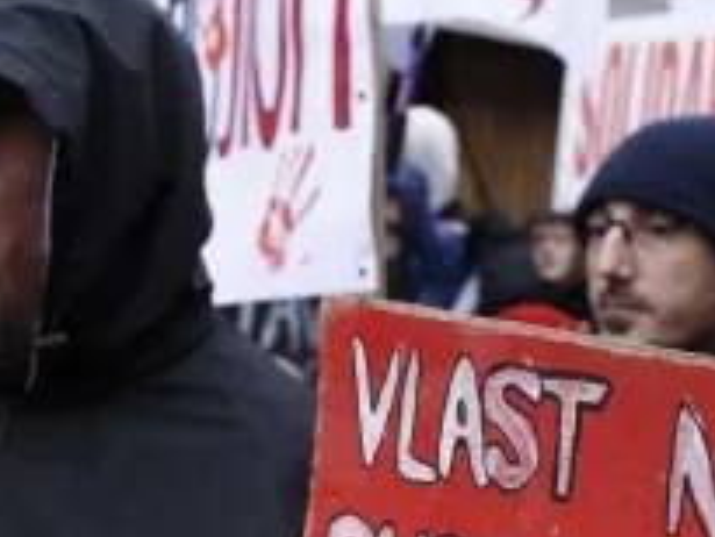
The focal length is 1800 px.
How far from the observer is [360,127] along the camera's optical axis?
240cm

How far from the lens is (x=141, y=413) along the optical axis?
5.86ft

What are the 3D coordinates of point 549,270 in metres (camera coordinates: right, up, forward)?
(0.62, -0.01, 5.81)

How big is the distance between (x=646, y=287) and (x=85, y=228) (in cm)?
132

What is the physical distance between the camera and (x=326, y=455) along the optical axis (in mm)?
1268

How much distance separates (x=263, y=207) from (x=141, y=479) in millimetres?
863

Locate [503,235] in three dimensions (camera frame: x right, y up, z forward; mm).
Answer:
(512, 115, 6255)

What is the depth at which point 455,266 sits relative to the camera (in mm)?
5861

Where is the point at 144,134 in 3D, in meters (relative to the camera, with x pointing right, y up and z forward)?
(-0.21, 0.13, 1.83)

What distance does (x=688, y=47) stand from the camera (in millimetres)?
4492

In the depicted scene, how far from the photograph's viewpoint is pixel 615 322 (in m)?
2.90

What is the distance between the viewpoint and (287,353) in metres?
4.08

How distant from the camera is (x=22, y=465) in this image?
178cm

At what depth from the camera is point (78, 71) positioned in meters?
1.80
